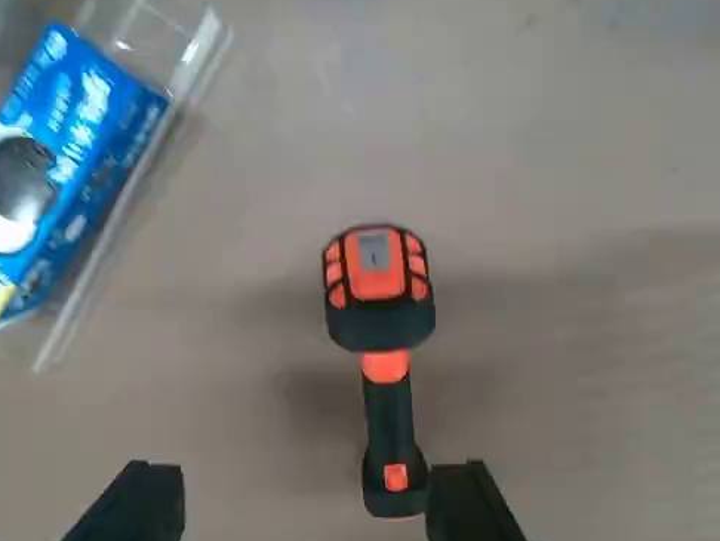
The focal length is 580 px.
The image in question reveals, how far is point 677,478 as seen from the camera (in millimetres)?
460

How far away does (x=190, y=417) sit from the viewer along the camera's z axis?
0.45 metres

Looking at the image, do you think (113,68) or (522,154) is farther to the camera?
(522,154)

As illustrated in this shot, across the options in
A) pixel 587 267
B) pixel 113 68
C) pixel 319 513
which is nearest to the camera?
pixel 113 68

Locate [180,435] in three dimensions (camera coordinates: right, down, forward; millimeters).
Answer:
(-144, 132, 450)

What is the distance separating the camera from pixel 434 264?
42.8cm

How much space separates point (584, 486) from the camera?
46.0 centimetres

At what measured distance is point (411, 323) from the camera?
345 millimetres

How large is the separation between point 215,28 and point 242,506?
0.37m

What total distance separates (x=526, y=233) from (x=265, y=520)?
31.0cm

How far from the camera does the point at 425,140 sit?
41.3 centimetres

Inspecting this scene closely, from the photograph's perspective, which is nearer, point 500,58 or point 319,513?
point 500,58

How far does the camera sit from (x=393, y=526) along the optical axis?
18.31 inches

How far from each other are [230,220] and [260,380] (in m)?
0.13

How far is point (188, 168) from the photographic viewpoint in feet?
1.36

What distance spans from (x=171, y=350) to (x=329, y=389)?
12.6 cm

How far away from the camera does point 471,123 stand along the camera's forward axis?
0.41 meters

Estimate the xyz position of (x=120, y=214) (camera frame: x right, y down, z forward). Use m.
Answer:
(-0.175, -0.041, 0.415)

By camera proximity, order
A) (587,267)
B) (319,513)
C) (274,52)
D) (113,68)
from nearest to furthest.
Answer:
(113,68) → (274,52) → (587,267) → (319,513)

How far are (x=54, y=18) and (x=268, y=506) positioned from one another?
1.304 feet

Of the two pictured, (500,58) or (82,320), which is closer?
(500,58)

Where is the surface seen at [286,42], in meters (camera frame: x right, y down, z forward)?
(-0.051, -0.158, 0.401)

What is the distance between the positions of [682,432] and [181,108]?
45.5 cm
